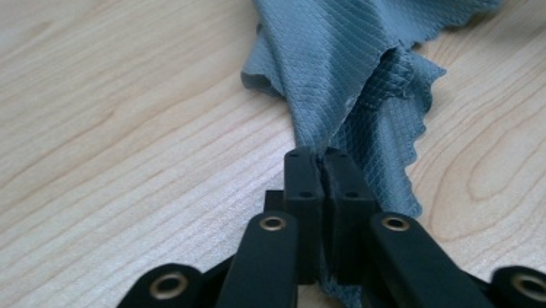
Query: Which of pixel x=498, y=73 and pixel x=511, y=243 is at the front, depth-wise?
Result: pixel x=511, y=243
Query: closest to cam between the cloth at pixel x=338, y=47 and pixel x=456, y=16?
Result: the cloth at pixel x=338, y=47
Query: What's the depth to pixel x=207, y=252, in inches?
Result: 4.2 in
